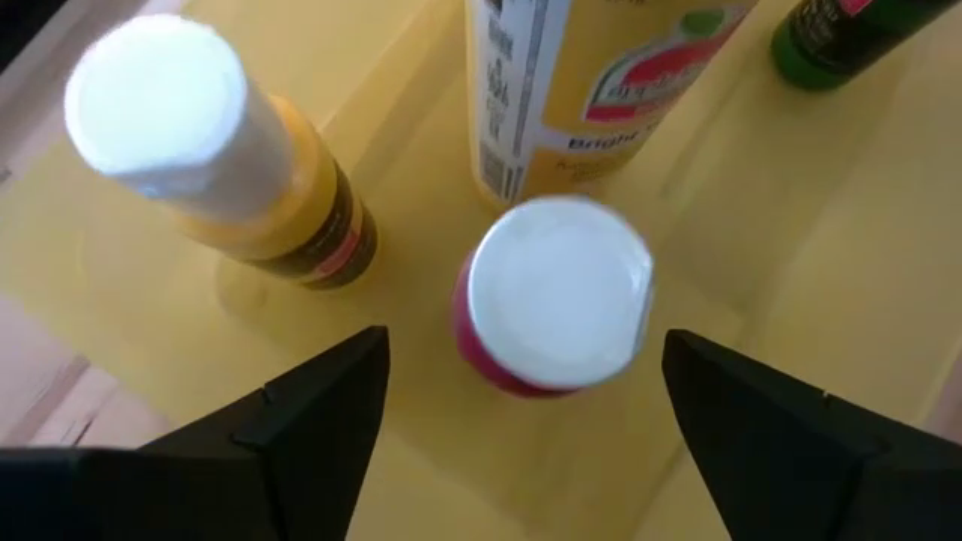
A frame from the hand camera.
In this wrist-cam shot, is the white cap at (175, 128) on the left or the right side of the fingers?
Left.
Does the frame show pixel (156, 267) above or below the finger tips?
Above.
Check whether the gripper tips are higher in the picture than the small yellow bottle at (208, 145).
No.
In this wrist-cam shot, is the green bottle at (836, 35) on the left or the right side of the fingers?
Right.
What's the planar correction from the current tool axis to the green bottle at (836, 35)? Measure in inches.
Right 4.1 in, then up 2.9 in.
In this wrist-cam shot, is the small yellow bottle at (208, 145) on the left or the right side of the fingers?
Left.
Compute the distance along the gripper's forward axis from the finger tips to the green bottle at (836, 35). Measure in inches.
3.0 in.
